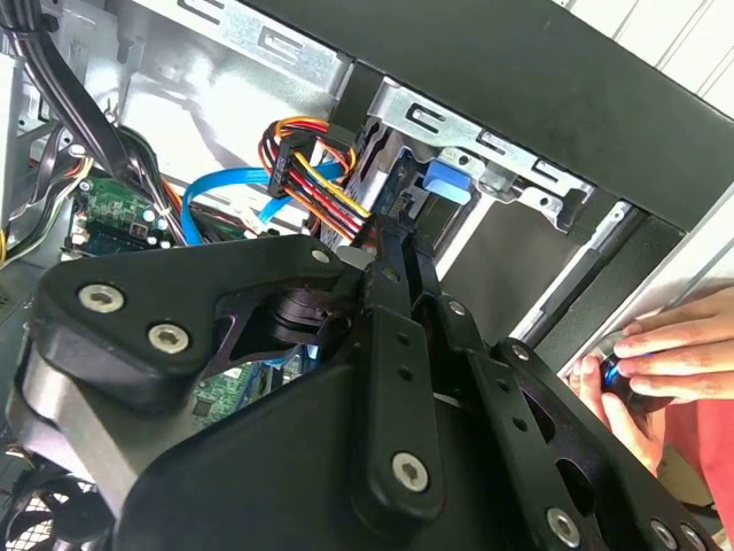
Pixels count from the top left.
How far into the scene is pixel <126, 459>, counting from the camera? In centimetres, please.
Approx. 6.2 centimeters.
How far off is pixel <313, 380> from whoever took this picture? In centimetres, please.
Approx. 8.1 centimeters.
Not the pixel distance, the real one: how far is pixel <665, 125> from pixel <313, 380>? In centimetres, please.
Approx. 13.5 centimeters.
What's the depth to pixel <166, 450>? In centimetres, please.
Approx. 6.2 centimeters.
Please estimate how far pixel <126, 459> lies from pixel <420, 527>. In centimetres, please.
Approx. 4.1 centimeters.
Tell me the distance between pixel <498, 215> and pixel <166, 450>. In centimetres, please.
Approx. 24.6 centimeters.
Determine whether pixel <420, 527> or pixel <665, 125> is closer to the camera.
Pixel <420, 527>.
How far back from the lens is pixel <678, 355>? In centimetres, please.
Approx. 36.3 centimeters.
